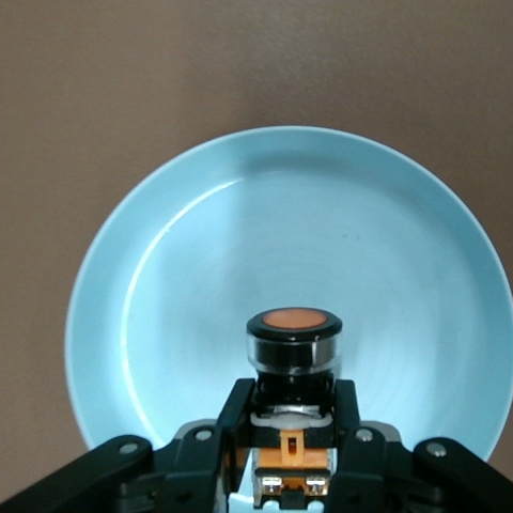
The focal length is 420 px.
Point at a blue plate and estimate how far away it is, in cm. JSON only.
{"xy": [260, 219], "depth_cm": 18.0}
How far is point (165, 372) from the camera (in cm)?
18.4
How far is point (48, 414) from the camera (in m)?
0.191
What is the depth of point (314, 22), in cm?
18.3
